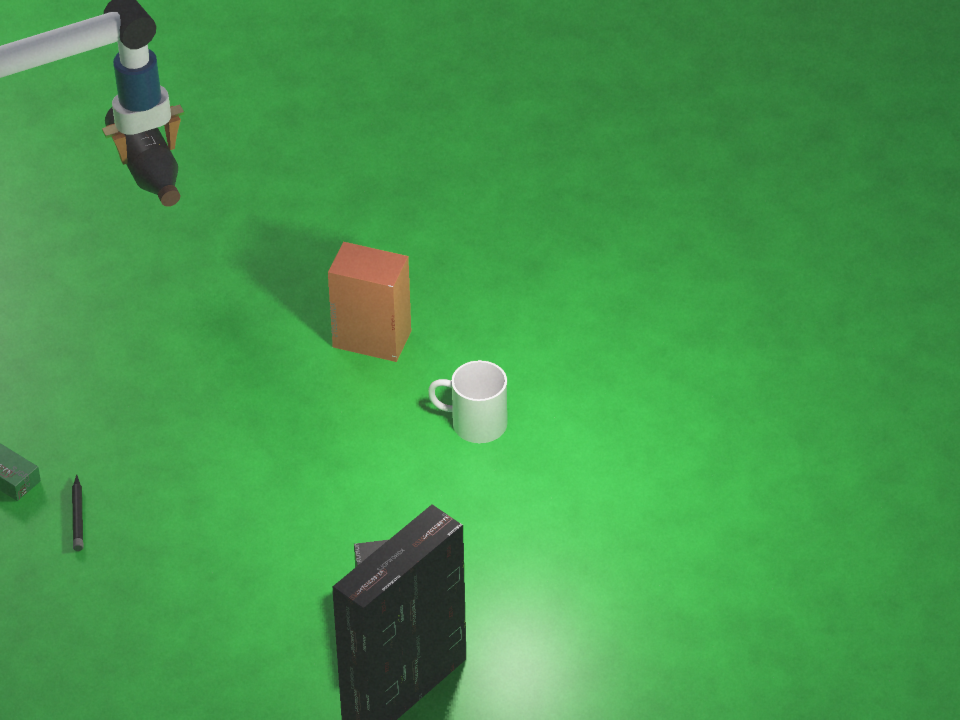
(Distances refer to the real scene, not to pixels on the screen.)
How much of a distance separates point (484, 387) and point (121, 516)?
558 mm

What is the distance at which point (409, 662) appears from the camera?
4401mm

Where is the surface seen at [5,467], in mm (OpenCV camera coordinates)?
(-677, 153, 4737)

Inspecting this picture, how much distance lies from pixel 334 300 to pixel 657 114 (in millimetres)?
719

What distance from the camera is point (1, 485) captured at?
473.7 centimetres

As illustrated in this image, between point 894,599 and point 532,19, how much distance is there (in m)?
1.329

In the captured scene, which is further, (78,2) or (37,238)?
(78,2)

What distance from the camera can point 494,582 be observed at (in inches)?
181.92

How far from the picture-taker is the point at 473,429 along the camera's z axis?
478.2 cm

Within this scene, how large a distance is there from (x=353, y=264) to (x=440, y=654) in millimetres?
665

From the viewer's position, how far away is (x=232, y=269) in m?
5.055

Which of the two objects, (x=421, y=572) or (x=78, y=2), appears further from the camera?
(x=78, y=2)

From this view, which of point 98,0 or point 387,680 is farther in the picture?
point 98,0

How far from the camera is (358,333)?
4897 mm

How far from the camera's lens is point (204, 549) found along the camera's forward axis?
15.319 feet

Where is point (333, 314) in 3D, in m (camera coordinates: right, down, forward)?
(-0.216, -0.067, 4.885)

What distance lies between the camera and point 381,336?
4.885m
